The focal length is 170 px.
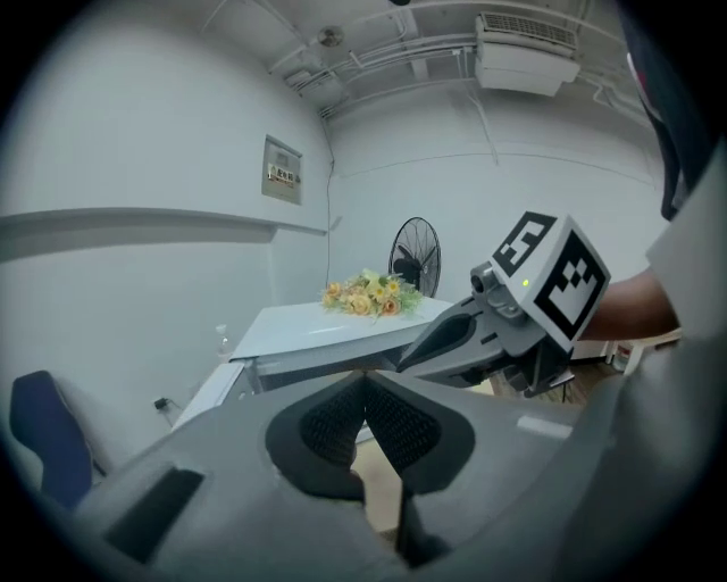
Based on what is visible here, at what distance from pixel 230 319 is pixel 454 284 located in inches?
74.49

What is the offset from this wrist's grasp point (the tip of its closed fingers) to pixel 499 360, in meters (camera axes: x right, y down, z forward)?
(0.103, 0.008, 0.002)

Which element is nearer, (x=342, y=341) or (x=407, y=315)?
(x=342, y=341)

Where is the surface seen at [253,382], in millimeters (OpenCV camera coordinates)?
(-138, 123, 181)

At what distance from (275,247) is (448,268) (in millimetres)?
1546

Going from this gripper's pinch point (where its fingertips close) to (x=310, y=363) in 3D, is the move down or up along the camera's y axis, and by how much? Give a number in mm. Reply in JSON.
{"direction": "down", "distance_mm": 51}

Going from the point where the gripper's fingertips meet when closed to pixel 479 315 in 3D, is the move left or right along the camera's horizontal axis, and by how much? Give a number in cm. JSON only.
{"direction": "right", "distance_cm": 10.5}

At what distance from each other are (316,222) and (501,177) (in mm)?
1847

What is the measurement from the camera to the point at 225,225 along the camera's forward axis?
97.9cm

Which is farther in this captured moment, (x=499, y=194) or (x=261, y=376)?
(x=499, y=194)

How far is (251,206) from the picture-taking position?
1.012m

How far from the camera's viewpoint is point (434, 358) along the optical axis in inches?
5.76

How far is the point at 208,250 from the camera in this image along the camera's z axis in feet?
2.905

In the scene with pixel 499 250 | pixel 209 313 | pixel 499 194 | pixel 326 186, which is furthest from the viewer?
pixel 326 186

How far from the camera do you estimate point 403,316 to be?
12.61 inches

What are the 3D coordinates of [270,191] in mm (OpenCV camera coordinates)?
(-724, -751, 1169)

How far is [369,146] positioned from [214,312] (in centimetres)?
212.3

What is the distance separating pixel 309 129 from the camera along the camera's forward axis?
4.663 ft

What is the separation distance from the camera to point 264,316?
0.351 m

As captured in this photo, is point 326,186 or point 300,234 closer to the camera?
point 300,234

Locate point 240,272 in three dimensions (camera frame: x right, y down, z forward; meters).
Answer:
(-0.905, -0.103, 1.117)

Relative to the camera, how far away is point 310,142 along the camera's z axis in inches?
57.82

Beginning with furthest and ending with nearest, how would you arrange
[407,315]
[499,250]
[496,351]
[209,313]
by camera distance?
[209,313] > [407,315] > [499,250] > [496,351]

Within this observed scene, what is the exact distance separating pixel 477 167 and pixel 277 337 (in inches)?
76.92

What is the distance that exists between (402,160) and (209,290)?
200.1 centimetres

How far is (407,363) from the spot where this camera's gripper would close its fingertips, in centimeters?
7.8

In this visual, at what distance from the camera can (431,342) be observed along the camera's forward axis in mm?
177
